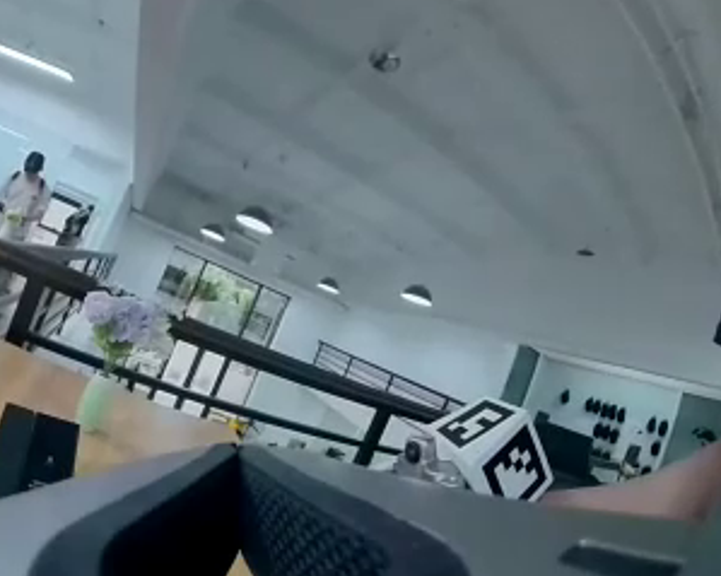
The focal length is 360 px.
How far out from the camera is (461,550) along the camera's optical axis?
6.5 centimetres

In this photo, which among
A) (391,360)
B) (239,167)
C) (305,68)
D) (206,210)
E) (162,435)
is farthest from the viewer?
(391,360)

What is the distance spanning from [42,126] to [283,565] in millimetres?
6135

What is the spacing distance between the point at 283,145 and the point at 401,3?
103.20 inches

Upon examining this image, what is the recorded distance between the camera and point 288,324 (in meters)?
6.776

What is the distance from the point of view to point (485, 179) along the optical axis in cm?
436.8

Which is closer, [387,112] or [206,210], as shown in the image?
[387,112]

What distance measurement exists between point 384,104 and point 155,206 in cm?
425.2

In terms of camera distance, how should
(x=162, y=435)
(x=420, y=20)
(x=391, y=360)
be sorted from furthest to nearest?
(x=391, y=360), (x=420, y=20), (x=162, y=435)

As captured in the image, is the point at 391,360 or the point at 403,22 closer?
the point at 403,22

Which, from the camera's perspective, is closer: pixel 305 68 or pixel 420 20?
pixel 420 20

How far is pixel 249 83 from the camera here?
3.654m

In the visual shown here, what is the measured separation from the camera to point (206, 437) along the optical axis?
0.885 meters

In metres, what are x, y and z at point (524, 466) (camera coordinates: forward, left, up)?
(0.255, -0.122, -0.124)

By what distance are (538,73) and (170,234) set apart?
5703 millimetres

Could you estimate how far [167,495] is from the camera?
71mm

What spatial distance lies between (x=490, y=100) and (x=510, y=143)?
613 mm

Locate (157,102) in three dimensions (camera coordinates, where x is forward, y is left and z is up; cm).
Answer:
(216.0, 138.6, 137.5)

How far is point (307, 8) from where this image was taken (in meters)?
2.625

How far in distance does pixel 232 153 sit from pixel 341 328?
3.872 metres

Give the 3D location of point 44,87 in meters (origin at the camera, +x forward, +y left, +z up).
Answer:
(3.561, 4.422, 3.056)

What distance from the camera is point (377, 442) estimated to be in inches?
61.66

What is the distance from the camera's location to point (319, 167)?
496.4 centimetres
